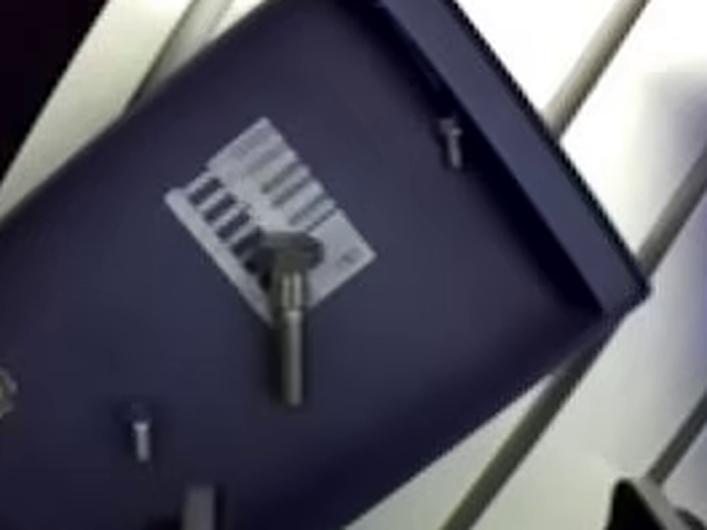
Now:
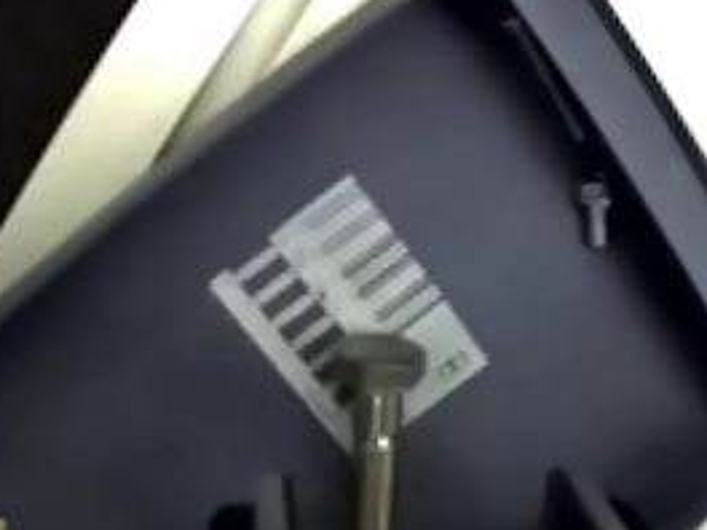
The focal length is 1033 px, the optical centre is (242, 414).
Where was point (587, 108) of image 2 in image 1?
[430, 59]
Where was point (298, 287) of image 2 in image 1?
[229, 200]
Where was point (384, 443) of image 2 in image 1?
[293, 315]
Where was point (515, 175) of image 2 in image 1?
[389, 115]
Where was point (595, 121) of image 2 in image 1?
[437, 69]
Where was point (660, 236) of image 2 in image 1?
[495, 154]
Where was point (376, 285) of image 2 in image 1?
[287, 197]
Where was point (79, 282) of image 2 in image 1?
[69, 197]
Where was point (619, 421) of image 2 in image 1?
[485, 305]
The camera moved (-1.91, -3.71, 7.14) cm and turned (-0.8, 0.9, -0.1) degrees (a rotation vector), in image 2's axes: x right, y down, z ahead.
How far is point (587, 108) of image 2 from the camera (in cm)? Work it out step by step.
In image 1: (430, 59)
Lens distortion: too large to triangulate
Depth by eye ≈ 17.4 cm
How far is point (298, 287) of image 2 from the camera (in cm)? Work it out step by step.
In image 1: (229, 200)
Lens distortion: small
With the camera's turn undone = (229, 200) rotated by (0.8, -0.9, 0.1) degrees = (213, 185)
Parallax in y = 185 − 287 = -102 px
Pixels from centre = 185 − 414 = -229 px
Depth = (focal length × move down − pixels from centre × move ahead) ÷ parallax = (1033 × (-3.71) − (-229) × 7.14) ÷ (-102) = (-3832.43 − (-1635.06)) ÷ (-102) = -2197.37 ÷ (-102) = 21.5 cm
